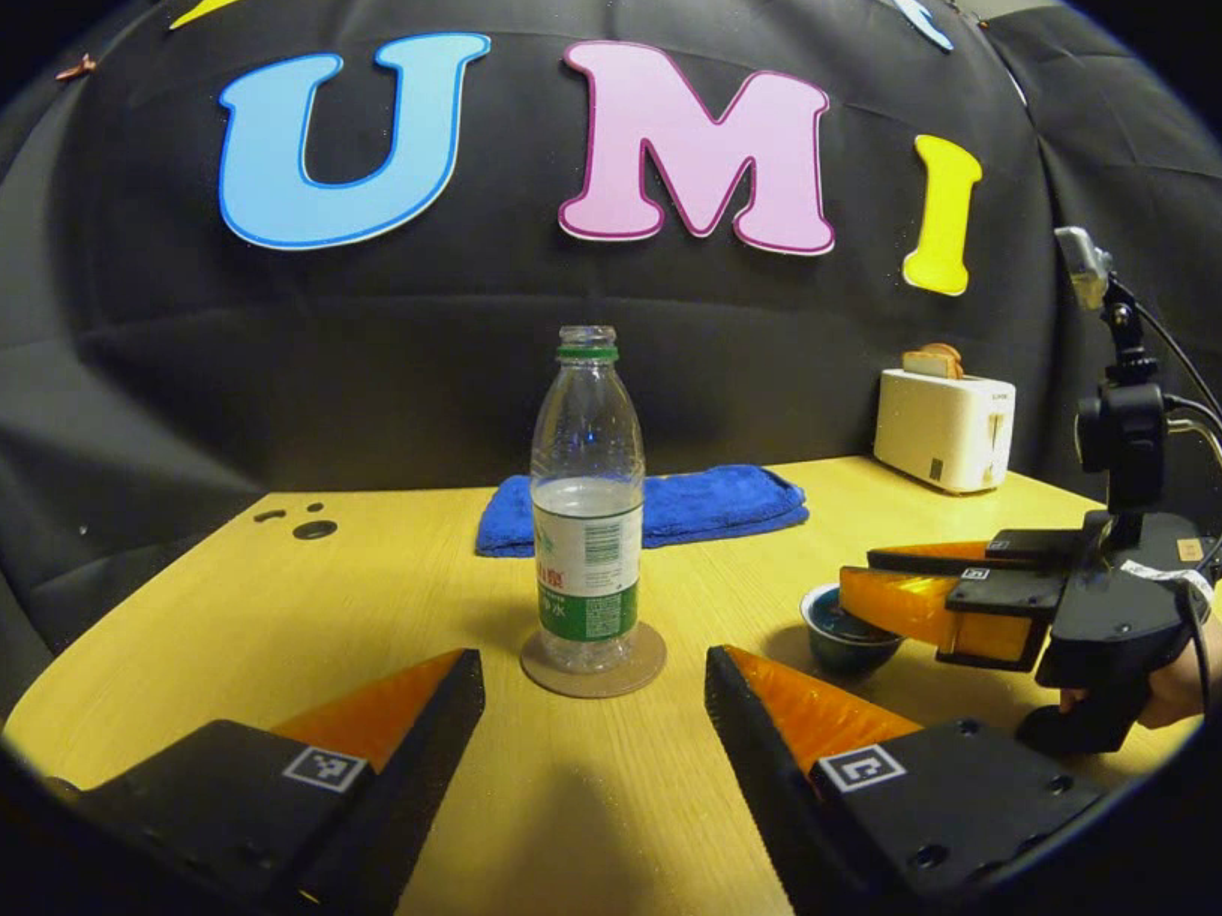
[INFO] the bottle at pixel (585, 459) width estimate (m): 0.052
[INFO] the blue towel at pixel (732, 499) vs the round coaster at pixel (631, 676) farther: blue towel
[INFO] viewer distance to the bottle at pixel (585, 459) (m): 0.215
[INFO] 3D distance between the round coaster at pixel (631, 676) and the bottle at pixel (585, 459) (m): 0.152
